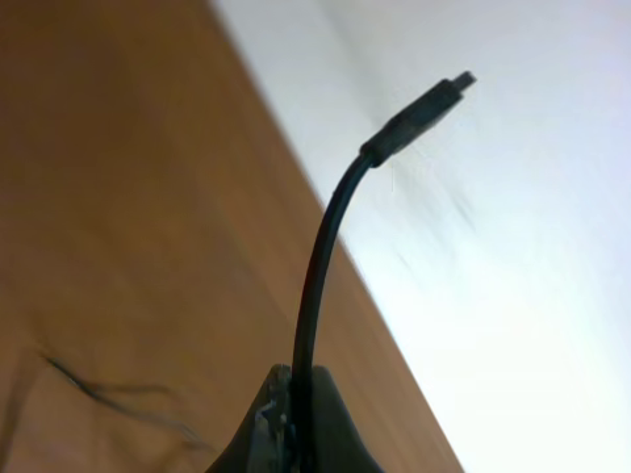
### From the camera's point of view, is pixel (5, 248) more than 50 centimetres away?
no

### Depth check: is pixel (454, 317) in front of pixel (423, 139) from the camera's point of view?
no

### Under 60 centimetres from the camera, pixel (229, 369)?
yes

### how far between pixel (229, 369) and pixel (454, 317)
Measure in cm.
31.0 centimetres

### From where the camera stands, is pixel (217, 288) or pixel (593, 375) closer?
pixel (217, 288)

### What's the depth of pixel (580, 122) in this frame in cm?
45.1 centimetres

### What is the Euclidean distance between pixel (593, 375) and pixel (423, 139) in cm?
35.0 centimetres

